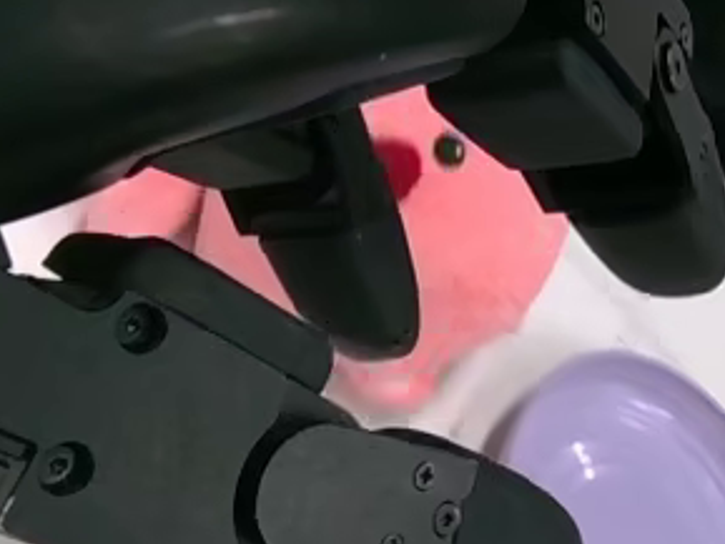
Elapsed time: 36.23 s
[request] Please report how much more distance separates the camera from the doll at x=457, y=229 than from the surface at x=211, y=412. Measure in inches. Reply in plain English.
[reply] The distance from the camera to the doll at x=457, y=229 minus the distance to the surface at x=211, y=412 comes out to 8.1 inches.
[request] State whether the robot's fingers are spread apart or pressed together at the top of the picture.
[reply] The fingers at the top are spread apart.
[request] Depth ordering question: the surface at x=63, y=324 in front of the surface at x=620, y=324 relative to the camera? (yes/no)
[reply] yes
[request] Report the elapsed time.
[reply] The elapsed time is 36.23 s.
[request] Say the depth of the surface at x=232, y=404. Measure in inches. Reply in plain English.
[reply] Relative to the camera, the surface at x=232, y=404 sits at a depth of 3.9 inches.
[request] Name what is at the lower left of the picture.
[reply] Part of a black robot hand
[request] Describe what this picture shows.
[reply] Black robotic fingers are in front of a pink object with a dark, shiny bead-like spot, with a glossy purple object nearby on a white surface.
[request] How far away does the surface at x=650, y=520 sit from the point where this was shot in inches? Reply in plain English.
[reply] The surface at x=650, y=520 is at a depth of 16.7 inches.
